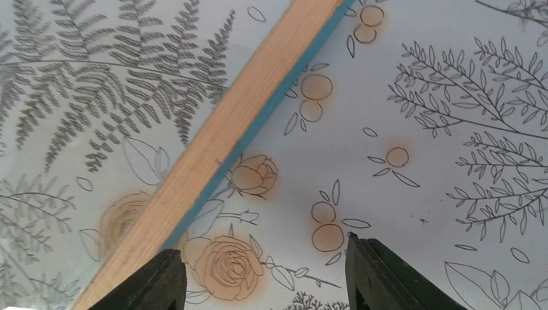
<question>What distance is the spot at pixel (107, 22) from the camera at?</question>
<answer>It's 0.144 metres away.</answer>
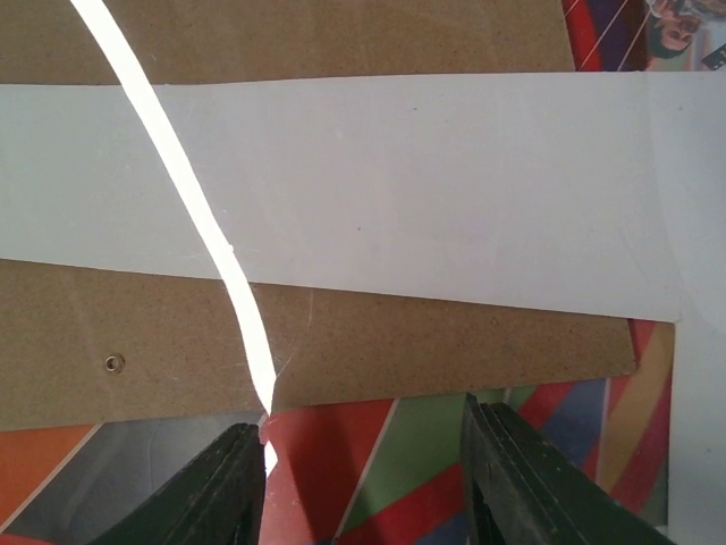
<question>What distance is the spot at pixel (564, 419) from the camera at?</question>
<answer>It's 0.092 metres away.</answer>
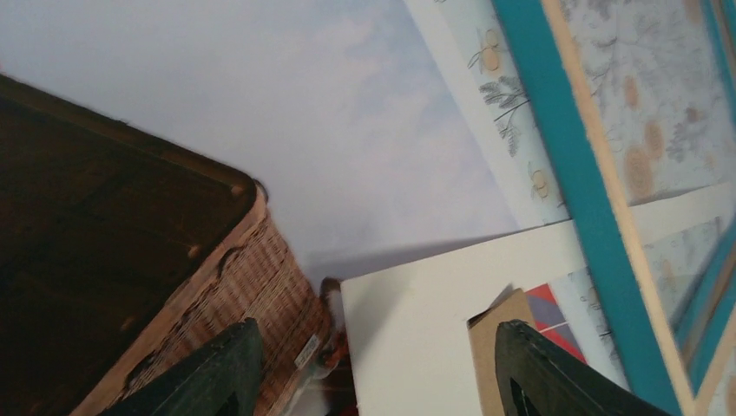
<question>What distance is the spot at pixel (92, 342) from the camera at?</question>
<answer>It's 0.081 metres away.</answer>
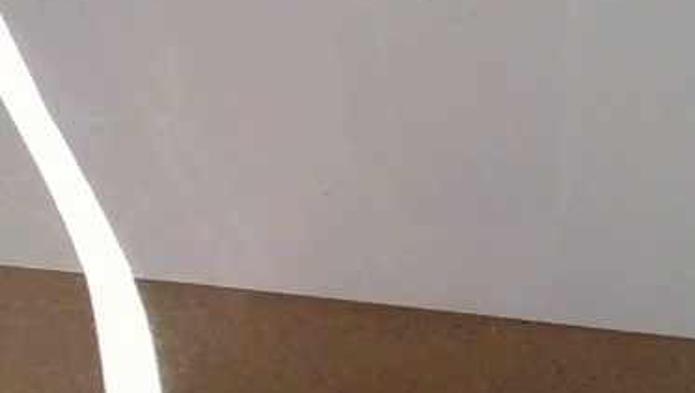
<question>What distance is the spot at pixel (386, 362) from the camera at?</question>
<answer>It's 0.100 metres away.</answer>
